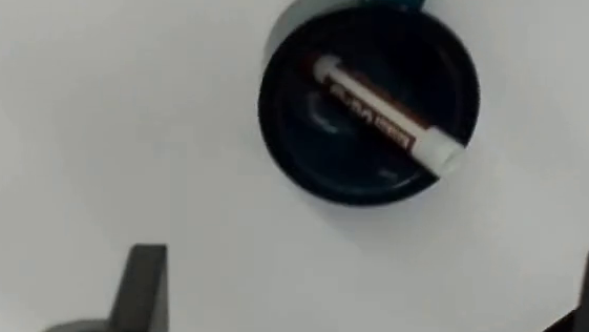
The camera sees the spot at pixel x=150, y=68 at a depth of 17.6 inches.
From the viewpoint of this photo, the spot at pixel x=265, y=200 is 19.0 inches away.
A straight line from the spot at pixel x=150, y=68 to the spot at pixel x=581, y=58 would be 9.8 inches long.
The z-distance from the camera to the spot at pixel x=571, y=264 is 20.2 inches.
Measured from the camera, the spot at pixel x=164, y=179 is 18.6 inches away.
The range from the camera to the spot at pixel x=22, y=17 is 16.9 inches.
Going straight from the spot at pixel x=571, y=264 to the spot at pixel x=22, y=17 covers 14.7 inches.
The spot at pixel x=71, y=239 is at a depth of 19.0 inches.
